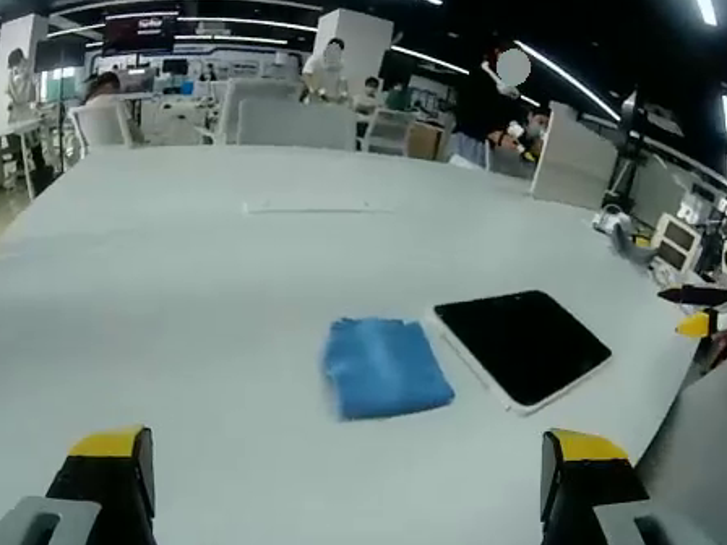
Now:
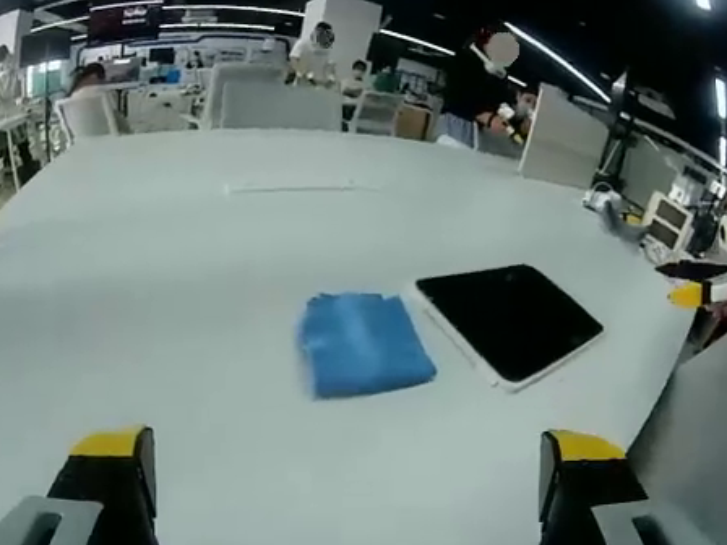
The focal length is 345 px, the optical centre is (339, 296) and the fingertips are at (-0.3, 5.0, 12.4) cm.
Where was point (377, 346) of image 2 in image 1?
[398, 369]
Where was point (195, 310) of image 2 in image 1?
[217, 330]
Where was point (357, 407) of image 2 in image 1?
[377, 429]
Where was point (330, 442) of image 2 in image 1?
[353, 462]
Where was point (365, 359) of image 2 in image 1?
[387, 382]
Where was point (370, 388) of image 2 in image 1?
[391, 410]
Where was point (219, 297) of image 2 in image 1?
[241, 318]
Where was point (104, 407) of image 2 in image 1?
[115, 417]
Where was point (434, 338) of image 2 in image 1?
[451, 362]
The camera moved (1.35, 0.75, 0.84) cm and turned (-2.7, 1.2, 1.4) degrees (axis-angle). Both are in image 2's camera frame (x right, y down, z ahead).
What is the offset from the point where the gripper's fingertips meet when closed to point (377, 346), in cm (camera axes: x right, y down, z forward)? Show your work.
Match in image 1: (398, 369)
Lens distortion: too large to triangulate
Depth by eye ≈ 27.0 cm
Right of the camera = (x − centre x) × depth ÷ focal length = (377 − 339) × 27.0 ÷ 345 = 3.0 cm
Down from the camera = (y − centre y) × depth ÷ focal length = (346 − 296) × 27.0 ÷ 345 = 3.9 cm
From the fingertips = (right, down, depth) − fingertips = (3.0, 3.9, 27.0) − (-0.3, 5.0, 12.4) = (3.3, -1.1, 14.6) cm
Between the fingers? no
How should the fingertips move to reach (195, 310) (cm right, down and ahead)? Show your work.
Match in image 1: (217, 330)
Lens distortion: too large to triangulate
Depth by eye ≈ 29.8 cm
Right of the camera ≈ -13.3 cm
Down from the camera ≈ 1.3 cm
From the fingertips = (right, down, depth) − fingertips = (-13.3, 1.3, 29.8) − (-0.3, 5.0, 12.4) = (-13.0, -3.7, 17.4) cm
Between the fingers? no
